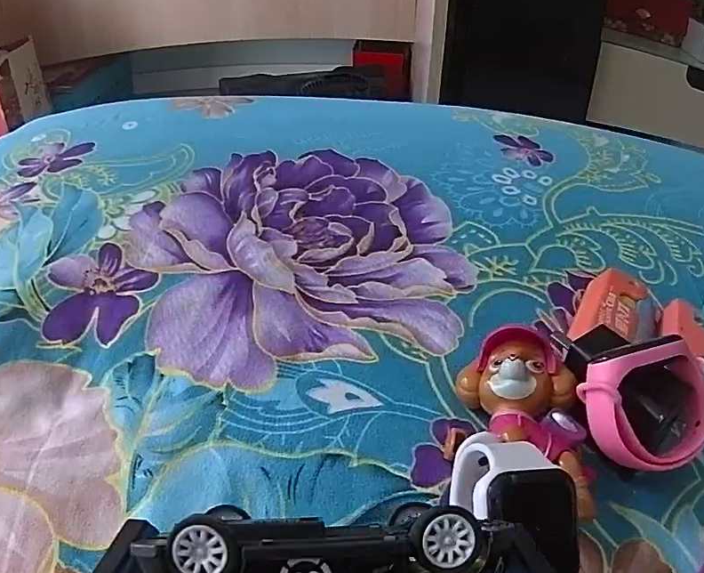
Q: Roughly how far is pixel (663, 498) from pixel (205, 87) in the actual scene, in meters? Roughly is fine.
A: 1.73 m
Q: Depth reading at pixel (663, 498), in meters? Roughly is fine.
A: 0.19 m
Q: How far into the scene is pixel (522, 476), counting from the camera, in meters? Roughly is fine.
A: 0.14 m
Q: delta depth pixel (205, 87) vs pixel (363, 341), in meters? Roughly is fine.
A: 1.39 m
